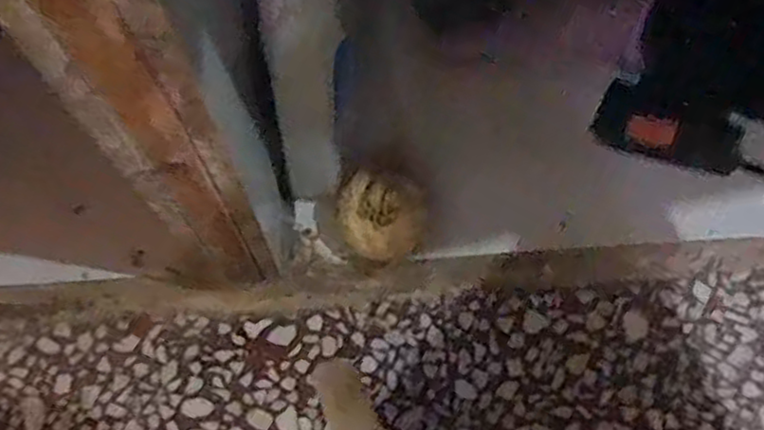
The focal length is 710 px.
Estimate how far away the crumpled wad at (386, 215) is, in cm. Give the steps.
Edge pixels: (380, 172), (380, 262)
Actual size ≈ 5.3 cm
Apparent size = 262 - 172 = 90 px
Depth = focal length × actual size / apparent size = 710 × 5.3 / 90 = 41.8 cm
